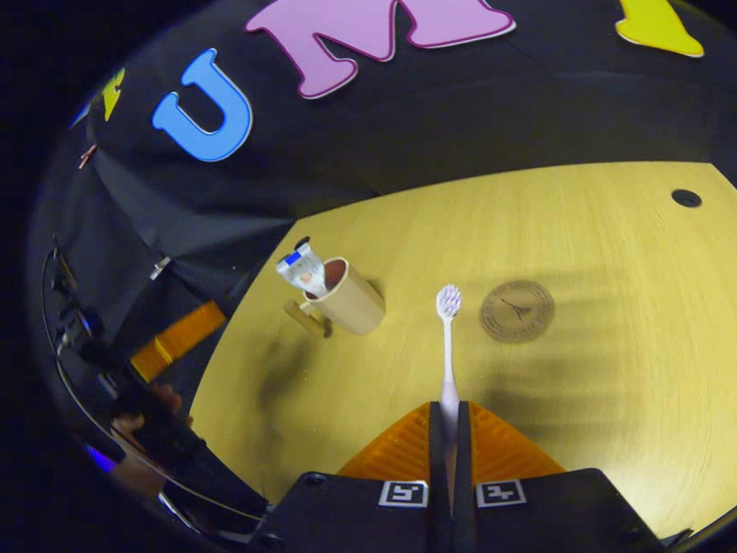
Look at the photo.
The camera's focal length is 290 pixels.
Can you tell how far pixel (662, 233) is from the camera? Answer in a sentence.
From where the picture was taken, pixel (662, 233) is about 22.6 centimetres away.
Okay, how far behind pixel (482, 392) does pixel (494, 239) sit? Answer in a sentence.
The distance from the camera to pixel (494, 239) exceeds that to pixel (482, 392) by 13.5 centimetres.
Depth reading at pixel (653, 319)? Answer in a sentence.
The distance from the camera to pixel (653, 319) is 18.5 centimetres.
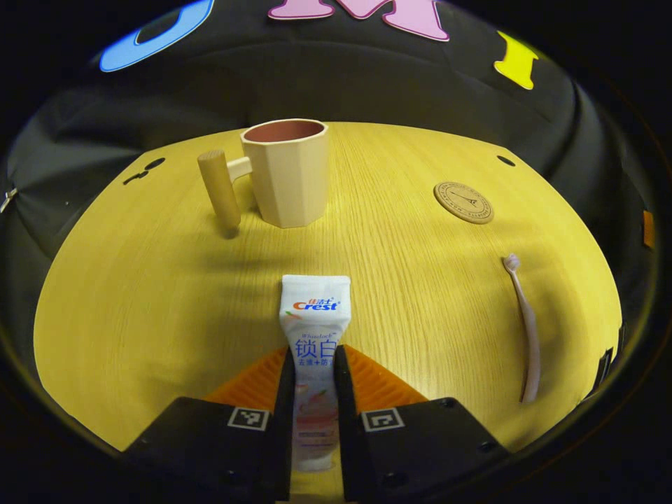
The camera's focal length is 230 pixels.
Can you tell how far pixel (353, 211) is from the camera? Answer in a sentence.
From where the picture was taken, pixel (353, 211) is about 23.4 centimetres away.
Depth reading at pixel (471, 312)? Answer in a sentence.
The distance from the camera to pixel (471, 312) is 16.4 centimetres.
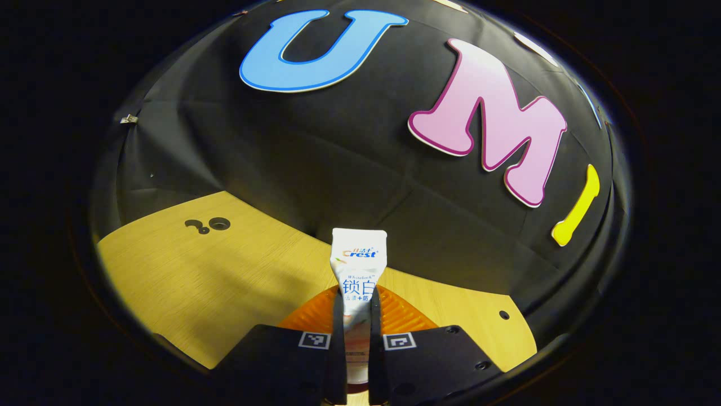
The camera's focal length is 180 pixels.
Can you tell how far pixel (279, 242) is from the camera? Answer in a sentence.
From where the picture was taken, pixel (279, 242) is about 35.7 centimetres away.
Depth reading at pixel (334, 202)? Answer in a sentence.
The distance from the camera to pixel (334, 202) is 35.2 centimetres.
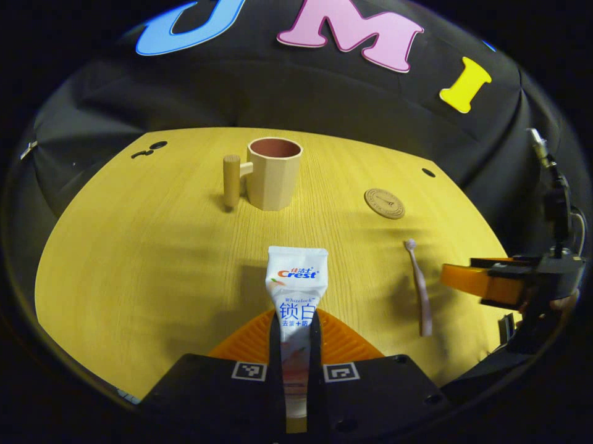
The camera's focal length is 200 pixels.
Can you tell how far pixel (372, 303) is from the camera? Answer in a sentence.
From where the picture was taken, pixel (372, 303) is about 21.5 centimetres away.
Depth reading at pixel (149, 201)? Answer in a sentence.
The distance from the camera to pixel (149, 201) is 26.9 centimetres.
